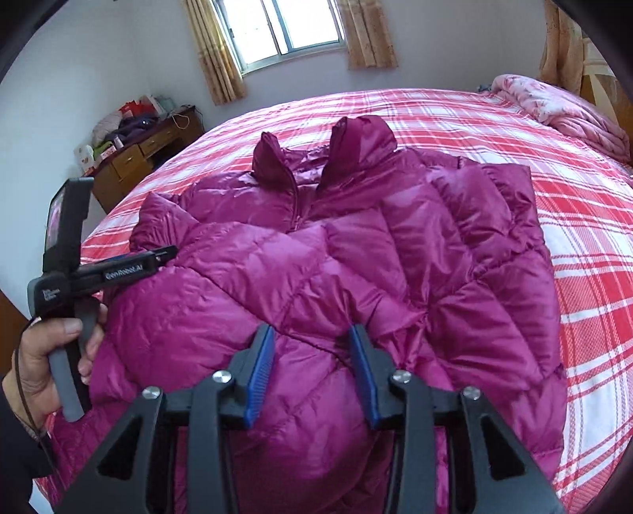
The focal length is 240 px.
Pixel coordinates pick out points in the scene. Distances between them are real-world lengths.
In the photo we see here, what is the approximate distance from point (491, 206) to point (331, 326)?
0.133 metres

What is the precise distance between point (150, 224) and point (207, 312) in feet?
0.599

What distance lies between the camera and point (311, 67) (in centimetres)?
144.5

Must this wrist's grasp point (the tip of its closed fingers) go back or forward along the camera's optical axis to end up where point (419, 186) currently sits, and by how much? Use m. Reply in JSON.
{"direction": "forward", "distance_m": 0.040}

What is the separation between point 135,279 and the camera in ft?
0.526

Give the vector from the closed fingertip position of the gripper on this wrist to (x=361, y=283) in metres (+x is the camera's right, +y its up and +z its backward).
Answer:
(0.029, 0.028, -0.010)

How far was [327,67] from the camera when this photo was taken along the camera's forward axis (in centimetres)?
141.3

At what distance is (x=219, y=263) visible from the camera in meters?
0.152

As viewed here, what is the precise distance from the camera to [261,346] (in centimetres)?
10.0

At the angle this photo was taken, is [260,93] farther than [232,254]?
Yes

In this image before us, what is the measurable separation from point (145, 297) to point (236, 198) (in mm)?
160

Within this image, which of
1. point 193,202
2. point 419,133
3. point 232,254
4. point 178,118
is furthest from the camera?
point 178,118

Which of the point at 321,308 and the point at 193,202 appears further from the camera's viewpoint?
the point at 193,202

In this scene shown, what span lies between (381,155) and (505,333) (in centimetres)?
21.1

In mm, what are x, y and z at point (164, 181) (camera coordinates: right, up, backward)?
(-394, 241, -542)

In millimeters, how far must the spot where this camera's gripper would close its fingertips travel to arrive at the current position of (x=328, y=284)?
31

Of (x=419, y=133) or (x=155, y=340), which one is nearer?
(x=155, y=340)

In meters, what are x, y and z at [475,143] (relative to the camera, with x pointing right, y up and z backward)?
(0.274, 0.208, -0.288)

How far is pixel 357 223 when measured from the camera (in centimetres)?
17.0

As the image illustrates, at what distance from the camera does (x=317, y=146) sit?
1.277ft

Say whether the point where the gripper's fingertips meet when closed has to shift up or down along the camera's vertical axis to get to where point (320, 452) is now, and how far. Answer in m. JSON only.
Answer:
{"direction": "down", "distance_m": 0.040}

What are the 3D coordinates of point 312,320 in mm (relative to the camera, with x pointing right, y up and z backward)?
(2, -27, -127)

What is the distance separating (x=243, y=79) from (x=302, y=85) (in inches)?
21.47

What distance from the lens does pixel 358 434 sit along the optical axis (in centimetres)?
8.4

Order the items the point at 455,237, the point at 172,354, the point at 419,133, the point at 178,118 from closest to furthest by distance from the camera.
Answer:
the point at 172,354 < the point at 455,237 < the point at 419,133 < the point at 178,118

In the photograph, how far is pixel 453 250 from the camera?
129 millimetres

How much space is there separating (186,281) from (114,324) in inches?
2.85
